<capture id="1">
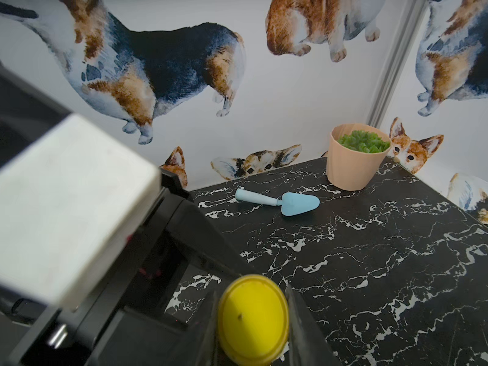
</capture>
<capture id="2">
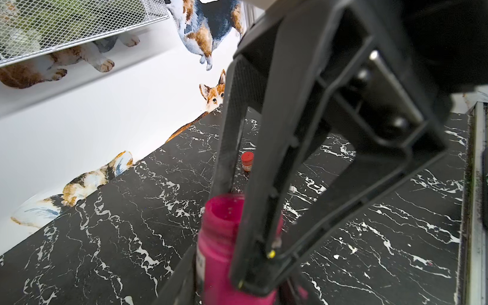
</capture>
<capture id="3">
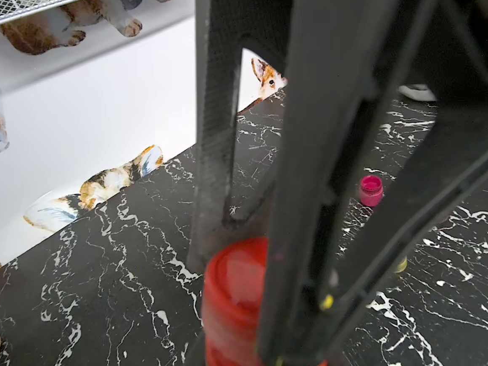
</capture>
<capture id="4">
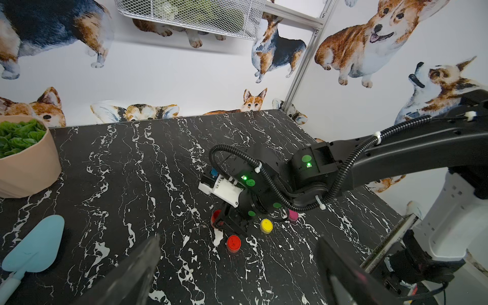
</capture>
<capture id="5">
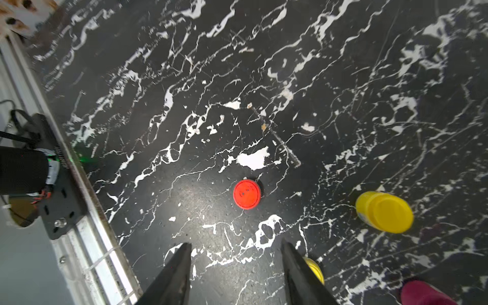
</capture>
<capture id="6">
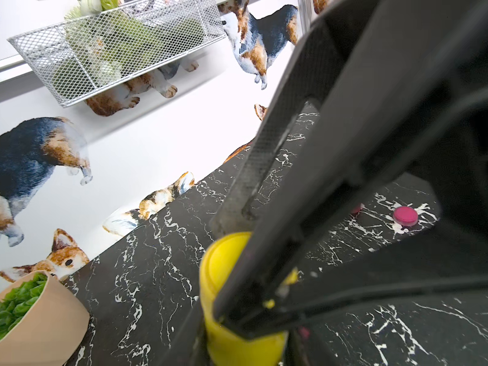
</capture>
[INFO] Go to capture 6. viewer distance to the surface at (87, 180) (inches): 21.3
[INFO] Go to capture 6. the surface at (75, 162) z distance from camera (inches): 20.3
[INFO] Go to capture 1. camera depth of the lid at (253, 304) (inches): 3.2
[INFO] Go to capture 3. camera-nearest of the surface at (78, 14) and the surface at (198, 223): surface at (198, 223)
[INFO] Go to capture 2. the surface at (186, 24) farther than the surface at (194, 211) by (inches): 8.6
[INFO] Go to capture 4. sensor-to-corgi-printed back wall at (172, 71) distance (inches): 25.1
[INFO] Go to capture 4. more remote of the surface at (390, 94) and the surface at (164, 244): surface at (390, 94)
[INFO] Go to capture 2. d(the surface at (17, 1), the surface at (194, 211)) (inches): 17.8
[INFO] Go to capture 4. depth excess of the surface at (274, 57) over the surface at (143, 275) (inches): 29.0
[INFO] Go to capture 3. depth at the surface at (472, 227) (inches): 13.4
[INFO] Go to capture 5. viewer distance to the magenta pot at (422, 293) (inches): 6.1
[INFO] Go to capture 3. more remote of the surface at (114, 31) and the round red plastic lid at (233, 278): surface at (114, 31)
